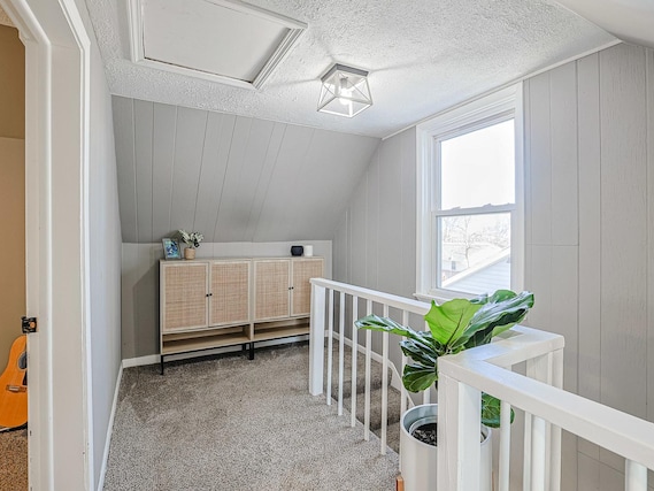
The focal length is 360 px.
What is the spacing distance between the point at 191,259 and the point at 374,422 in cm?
218

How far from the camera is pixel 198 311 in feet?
11.1

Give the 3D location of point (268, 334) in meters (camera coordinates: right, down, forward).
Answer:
(-0.61, 0.93, 3.77)

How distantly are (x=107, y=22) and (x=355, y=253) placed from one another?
2.79 m

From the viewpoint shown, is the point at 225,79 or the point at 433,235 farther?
the point at 433,235

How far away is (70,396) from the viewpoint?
134 centimetres

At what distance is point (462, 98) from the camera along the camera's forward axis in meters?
2.43

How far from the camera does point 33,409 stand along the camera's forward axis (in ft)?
4.26

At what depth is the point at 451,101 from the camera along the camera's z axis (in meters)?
2.49

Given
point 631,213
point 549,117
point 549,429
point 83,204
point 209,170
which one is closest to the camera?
point 549,429

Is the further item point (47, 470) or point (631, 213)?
point (631, 213)

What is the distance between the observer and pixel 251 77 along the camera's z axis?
219 centimetres

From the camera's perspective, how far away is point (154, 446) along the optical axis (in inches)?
82.8

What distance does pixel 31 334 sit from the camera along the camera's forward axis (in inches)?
50.4

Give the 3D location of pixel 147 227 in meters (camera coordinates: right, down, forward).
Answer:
(-1.66, -0.17, 3.38)

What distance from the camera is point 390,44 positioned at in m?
1.75

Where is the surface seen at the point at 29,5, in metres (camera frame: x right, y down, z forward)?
(-0.89, -0.72, 1.11)

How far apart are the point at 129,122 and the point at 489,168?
2.61 m

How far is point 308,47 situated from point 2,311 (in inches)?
96.2

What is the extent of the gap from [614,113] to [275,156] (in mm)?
2426

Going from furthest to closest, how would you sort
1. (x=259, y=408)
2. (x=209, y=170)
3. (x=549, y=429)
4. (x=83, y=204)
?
(x=209, y=170), (x=259, y=408), (x=83, y=204), (x=549, y=429)

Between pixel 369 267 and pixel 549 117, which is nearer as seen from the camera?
pixel 549 117

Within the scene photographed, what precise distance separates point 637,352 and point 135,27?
2.76 m
